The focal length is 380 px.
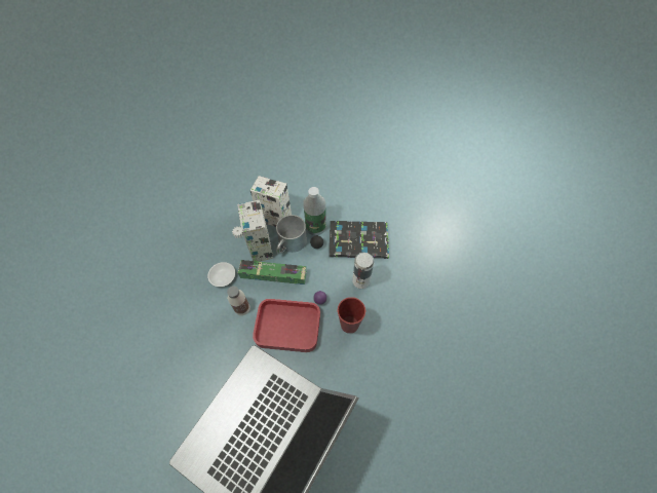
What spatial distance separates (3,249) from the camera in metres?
1.205

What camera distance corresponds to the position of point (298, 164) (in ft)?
4.522

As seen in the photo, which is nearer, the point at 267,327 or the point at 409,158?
the point at 267,327

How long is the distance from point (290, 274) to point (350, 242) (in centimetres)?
22.1

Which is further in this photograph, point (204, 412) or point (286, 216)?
point (286, 216)

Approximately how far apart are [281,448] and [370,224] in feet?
2.253

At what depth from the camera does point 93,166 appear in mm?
1379

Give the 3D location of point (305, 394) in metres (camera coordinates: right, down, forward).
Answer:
(-0.059, 0.378, 0.964)

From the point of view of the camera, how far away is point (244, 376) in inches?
38.95

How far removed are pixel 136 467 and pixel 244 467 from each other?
261mm

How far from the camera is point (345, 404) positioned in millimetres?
807

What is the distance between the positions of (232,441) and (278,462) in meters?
0.124

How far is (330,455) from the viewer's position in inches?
35.69

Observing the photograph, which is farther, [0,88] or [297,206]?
[0,88]

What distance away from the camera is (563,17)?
1.854 metres

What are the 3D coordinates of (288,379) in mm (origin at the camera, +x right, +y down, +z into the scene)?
(-103, 346, 985)

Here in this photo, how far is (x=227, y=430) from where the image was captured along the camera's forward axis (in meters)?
0.924
